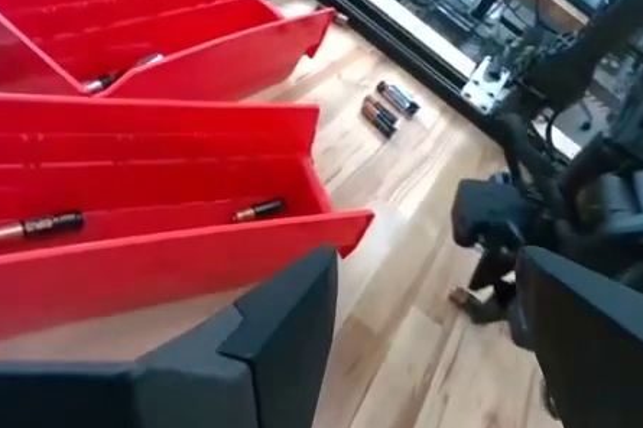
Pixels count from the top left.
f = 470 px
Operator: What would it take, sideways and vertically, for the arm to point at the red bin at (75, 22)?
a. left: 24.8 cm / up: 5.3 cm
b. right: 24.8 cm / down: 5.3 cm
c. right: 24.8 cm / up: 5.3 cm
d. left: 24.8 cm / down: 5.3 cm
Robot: a.
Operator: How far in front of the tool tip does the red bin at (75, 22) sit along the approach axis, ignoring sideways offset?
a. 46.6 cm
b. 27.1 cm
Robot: b.
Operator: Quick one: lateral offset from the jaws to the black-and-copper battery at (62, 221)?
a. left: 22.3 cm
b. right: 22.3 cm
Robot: a.
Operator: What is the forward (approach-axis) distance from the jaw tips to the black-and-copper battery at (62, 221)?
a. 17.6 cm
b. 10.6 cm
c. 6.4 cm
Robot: a.
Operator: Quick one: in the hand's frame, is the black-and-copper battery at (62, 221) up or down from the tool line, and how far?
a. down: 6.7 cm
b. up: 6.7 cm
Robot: a.
